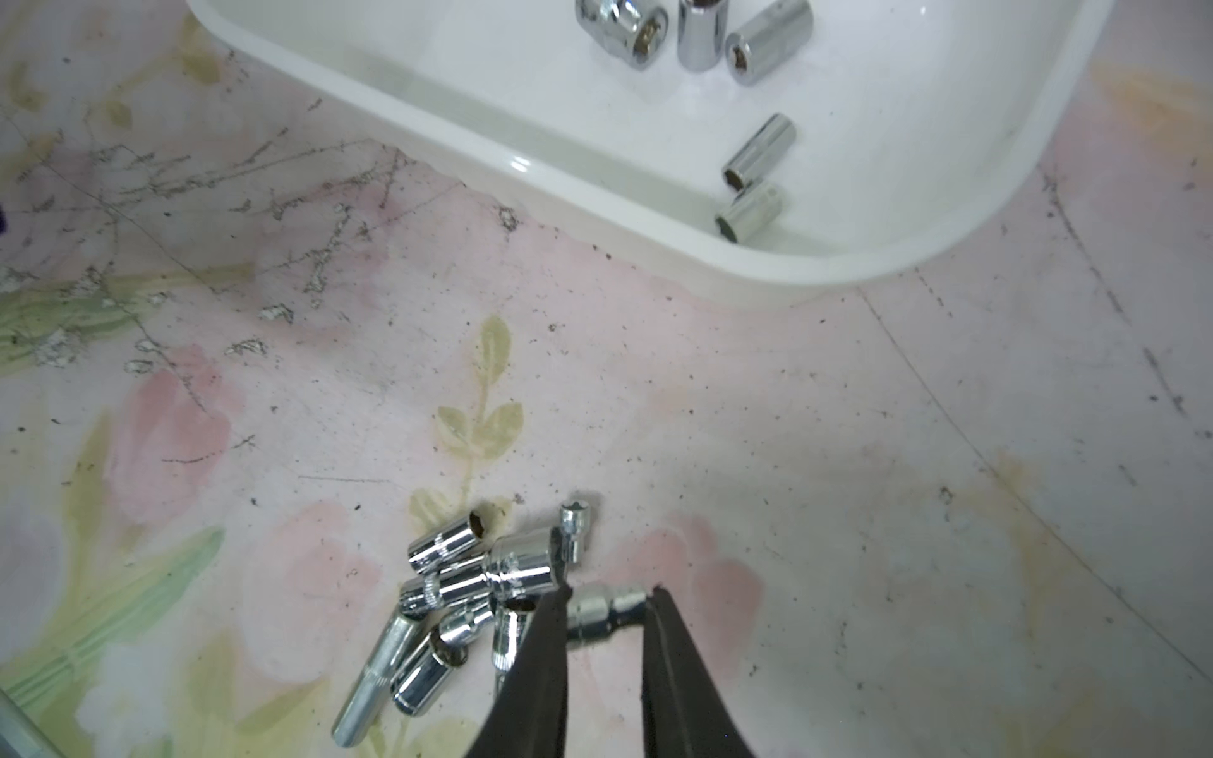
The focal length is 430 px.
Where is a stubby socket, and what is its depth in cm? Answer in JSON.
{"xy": [637, 38], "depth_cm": 16.2}
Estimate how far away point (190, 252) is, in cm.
20.0
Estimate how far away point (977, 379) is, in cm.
14.1
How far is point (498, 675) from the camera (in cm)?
14.8
